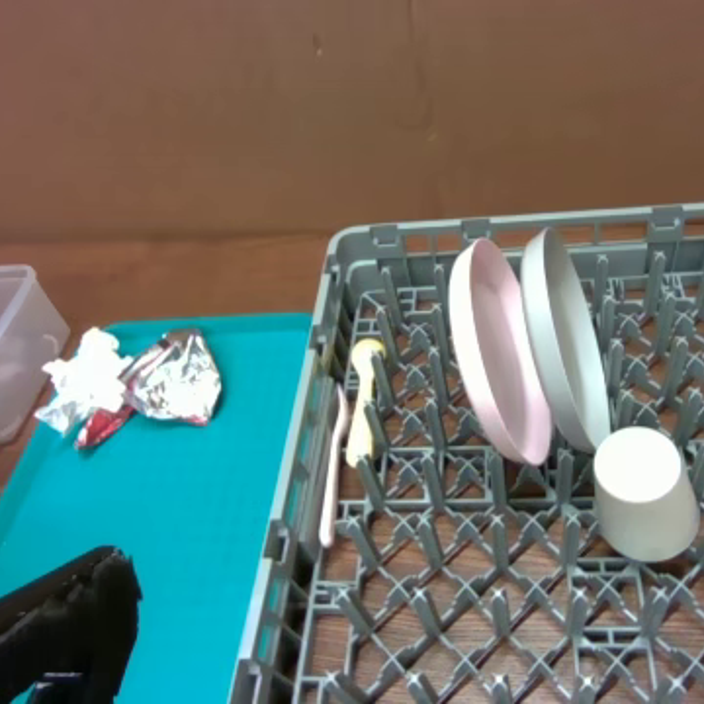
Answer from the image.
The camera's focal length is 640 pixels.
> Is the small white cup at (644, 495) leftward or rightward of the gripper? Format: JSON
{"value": "right"}
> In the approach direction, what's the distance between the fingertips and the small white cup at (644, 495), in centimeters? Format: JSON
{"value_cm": 26.6}
